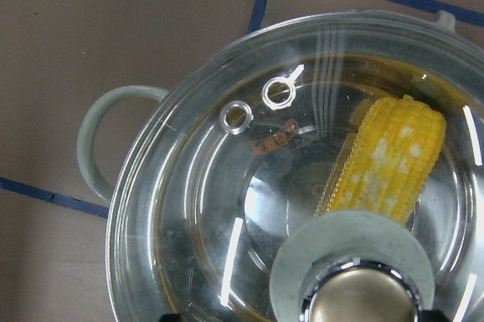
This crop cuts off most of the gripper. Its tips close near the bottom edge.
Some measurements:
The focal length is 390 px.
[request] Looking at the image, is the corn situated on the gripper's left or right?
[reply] right
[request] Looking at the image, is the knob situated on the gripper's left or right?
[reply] right
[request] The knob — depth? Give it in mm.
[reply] 140
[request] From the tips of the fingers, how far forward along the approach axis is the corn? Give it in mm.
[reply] 75
